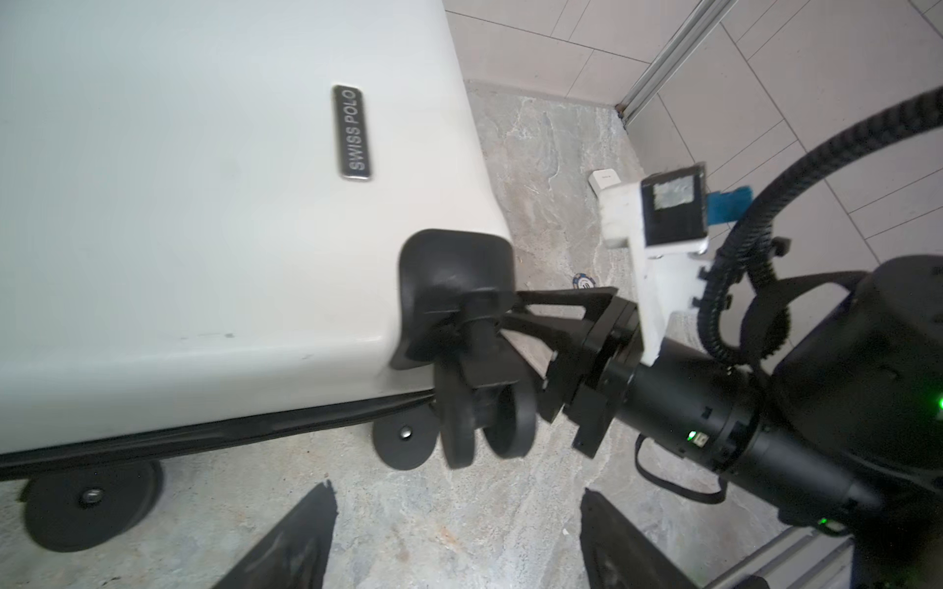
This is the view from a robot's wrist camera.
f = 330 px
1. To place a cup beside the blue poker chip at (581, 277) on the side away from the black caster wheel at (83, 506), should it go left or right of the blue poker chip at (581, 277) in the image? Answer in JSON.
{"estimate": "right"}
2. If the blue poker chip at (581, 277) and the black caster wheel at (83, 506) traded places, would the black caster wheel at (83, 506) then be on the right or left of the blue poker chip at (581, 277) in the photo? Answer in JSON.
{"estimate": "right"}
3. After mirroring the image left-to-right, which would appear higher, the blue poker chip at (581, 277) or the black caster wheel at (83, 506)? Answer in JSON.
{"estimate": "the blue poker chip"}
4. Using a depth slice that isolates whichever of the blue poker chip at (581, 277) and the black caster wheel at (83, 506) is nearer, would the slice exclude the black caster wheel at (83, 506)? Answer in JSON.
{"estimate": "no"}
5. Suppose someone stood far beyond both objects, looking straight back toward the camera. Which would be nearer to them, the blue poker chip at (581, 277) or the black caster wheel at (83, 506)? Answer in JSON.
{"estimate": "the blue poker chip"}
